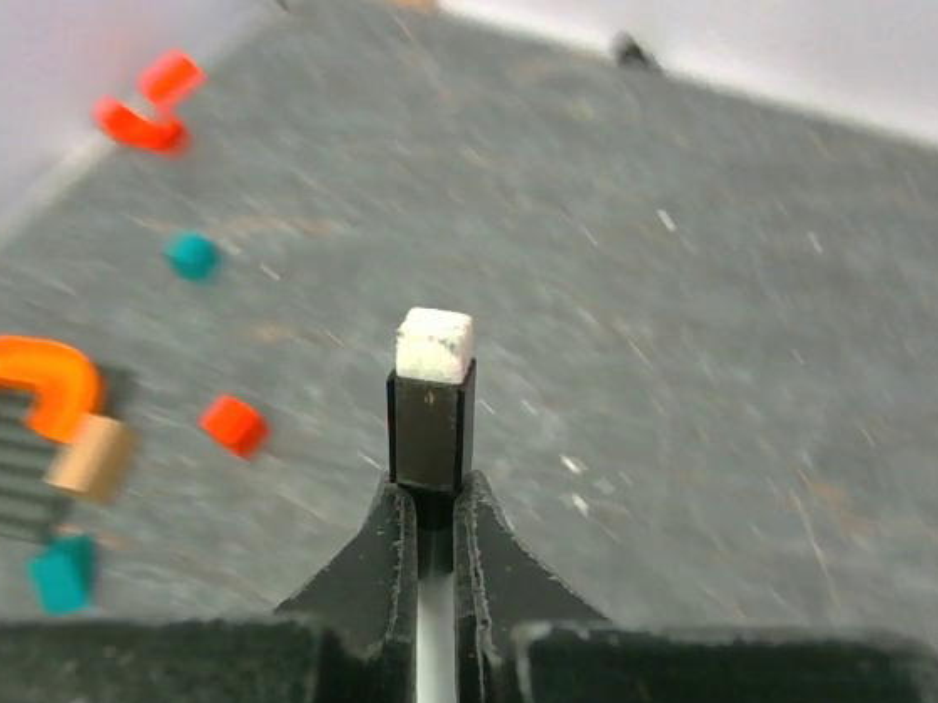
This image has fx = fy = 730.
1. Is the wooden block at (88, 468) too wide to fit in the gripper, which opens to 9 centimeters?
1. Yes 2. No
2.
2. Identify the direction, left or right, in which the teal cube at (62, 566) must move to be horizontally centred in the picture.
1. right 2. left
1.
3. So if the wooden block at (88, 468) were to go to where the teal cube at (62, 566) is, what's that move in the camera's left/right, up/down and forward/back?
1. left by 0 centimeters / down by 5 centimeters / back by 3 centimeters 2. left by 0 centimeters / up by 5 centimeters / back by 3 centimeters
1.
